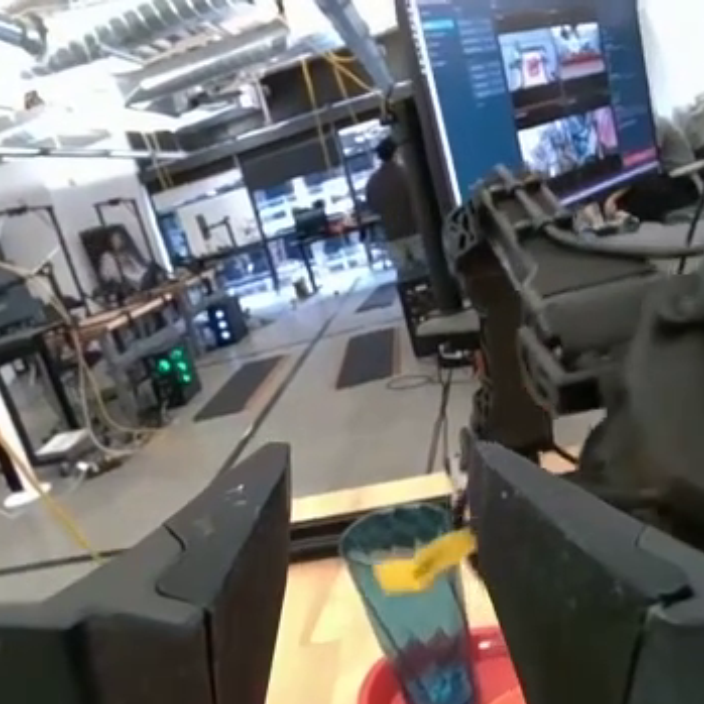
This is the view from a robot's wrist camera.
measured fingertip distance to the cup - 42.5 centimeters
